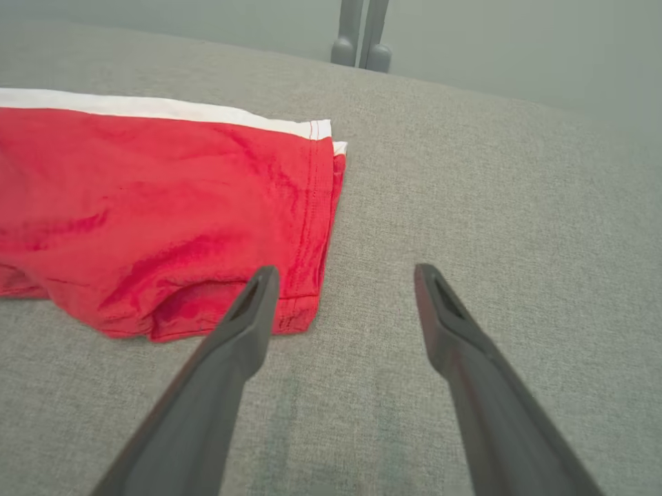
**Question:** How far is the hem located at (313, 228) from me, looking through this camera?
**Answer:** Roughly 219 millimetres from the viewpoint.

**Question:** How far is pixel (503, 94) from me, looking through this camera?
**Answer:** Roughly 641 millimetres from the viewpoint.

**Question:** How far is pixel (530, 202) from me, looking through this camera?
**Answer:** Roughly 269 millimetres from the viewpoint.

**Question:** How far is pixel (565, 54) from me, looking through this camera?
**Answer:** Roughly 562 millimetres from the viewpoint.

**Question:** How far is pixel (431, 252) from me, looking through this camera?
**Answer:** Roughly 235 millimetres from the viewpoint.

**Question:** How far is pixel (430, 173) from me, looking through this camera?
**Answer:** Roughly 273 millimetres from the viewpoint.

